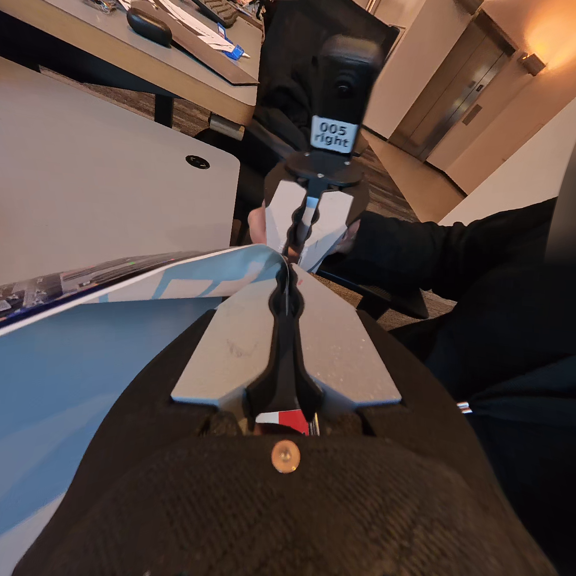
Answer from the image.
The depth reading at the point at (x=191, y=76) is 349 millimetres.
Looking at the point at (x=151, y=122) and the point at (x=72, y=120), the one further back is the point at (x=151, y=122).
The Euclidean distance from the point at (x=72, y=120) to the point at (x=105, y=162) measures 89 millimetres.
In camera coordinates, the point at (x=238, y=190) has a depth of 813 millimetres.
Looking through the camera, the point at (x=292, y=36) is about 928 millimetres away.
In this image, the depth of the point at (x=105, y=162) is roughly 282 millimetres.
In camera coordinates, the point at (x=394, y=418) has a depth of 60 millimetres.
